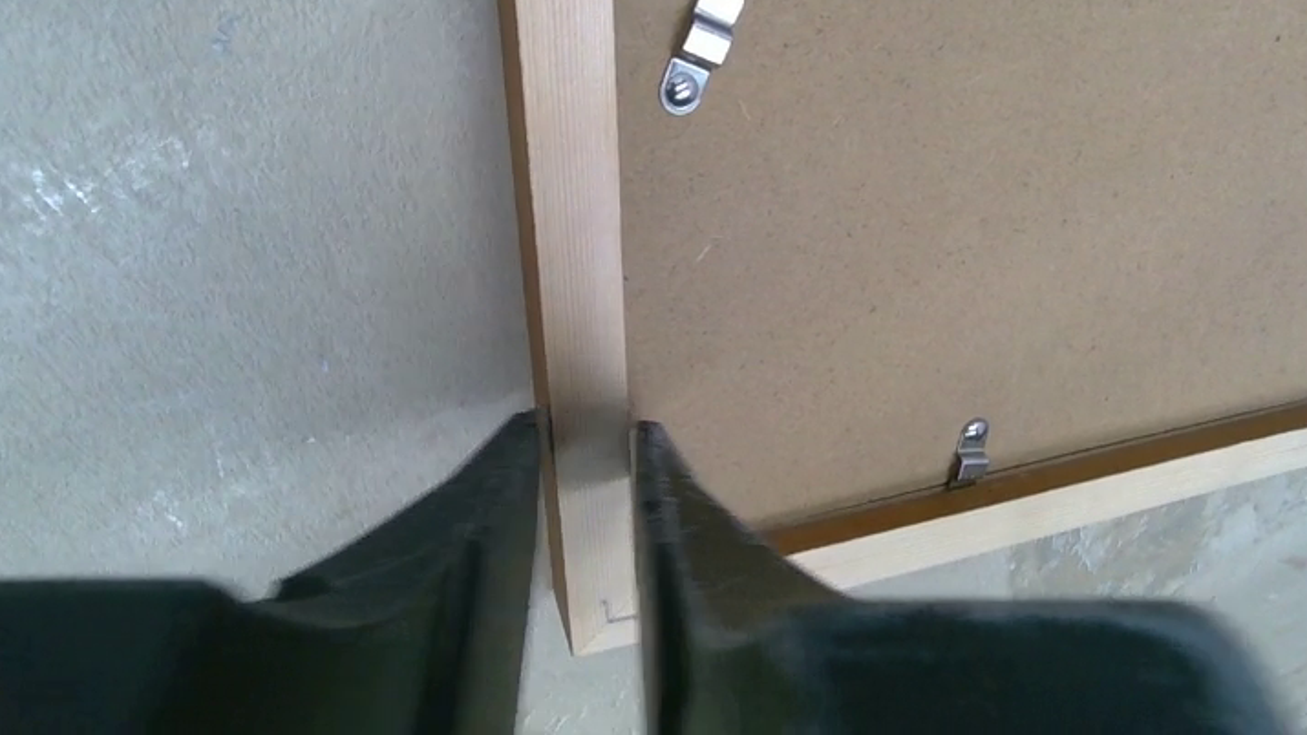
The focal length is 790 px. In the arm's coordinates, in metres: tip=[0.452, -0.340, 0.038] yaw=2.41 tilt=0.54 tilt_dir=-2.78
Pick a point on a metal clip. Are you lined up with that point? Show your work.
Metal clip: at (706, 44)
Spot straight below the gripper: (587, 432)
Error right in the image ≈ 0.023 m
Error up in the image ≈ 0.069 m
Image right, in the arm's axes = (cos(yaw), sin(yaw)) = (cos(2.41), sin(2.41)) = (-0.744, 0.668)
Image up, in the arm's axes = (-sin(yaw), cos(yaw)) = (-0.668, -0.744)
Move = error right × image right + error up × image up = 0.023 × (-0.744, 0.668) + 0.069 × (-0.668, -0.744) = (-0.063, -0.036) m
Target = tip + move = (0.452, -0.340) + (-0.063, -0.036) = (0.389, -0.376) m
Distance to move = √((-0.063)² + (-0.036)²) = 0.073 m
Lined up (within 0.02 m)? 0.073 ≥ 0.02, so no
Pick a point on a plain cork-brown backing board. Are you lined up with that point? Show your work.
Plain cork-brown backing board: at (1008, 205)
Spot straight below the gripper: (587, 432)
Error right in the image ≈ 0.093 m
Error up in the image ≈ 0.037 m
Image right, in the arm's axes = (cos(yaw), sin(yaw)) = (cos(2.41), sin(2.41)) = (-0.744, 0.668)
Image up, in the arm's axes = (-sin(yaw), cos(yaw)) = (-0.668, -0.744)
Move = error right × image right + error up × image up = 0.093 × (-0.744, 0.668) + 0.037 × (-0.668, -0.744) = (-0.094, 0.035) m
Target = tip + move = (0.452, -0.340) + (-0.094, 0.035) = (0.358, -0.305) m
Distance to move = √((-0.094)² + 0.035²) = 0.100 m
Lined up (within 0.02 m)? 0.100 ≥ 0.02, so no
